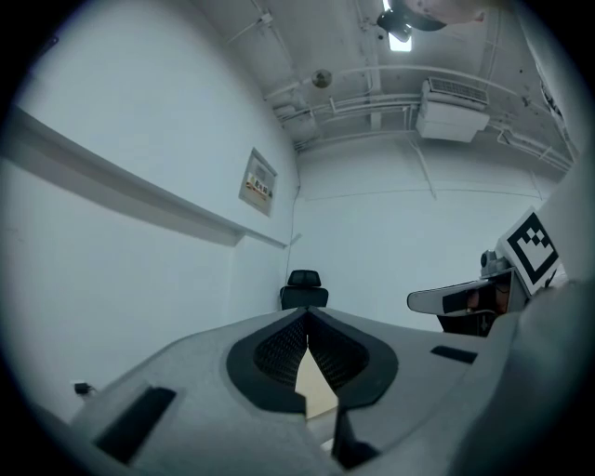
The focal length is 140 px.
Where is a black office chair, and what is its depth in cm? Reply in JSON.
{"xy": [304, 288], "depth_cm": 149.7}
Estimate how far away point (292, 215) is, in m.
1.892
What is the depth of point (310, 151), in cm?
214.7
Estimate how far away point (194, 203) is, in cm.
68.4
